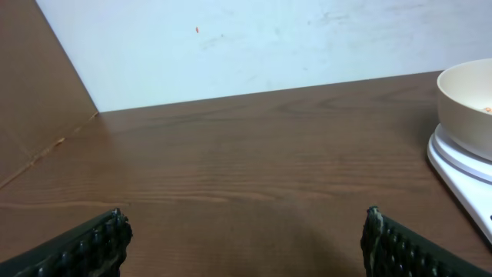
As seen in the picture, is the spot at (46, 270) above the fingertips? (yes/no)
no

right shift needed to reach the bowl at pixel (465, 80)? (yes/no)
yes

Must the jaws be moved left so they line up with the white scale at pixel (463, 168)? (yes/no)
no

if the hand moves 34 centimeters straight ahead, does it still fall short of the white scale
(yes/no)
no

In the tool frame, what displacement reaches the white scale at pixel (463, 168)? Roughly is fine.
23 centimeters right, 7 centimeters down, 15 centimeters forward

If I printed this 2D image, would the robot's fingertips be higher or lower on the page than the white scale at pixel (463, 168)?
lower

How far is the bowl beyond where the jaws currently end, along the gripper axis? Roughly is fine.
25 centimeters

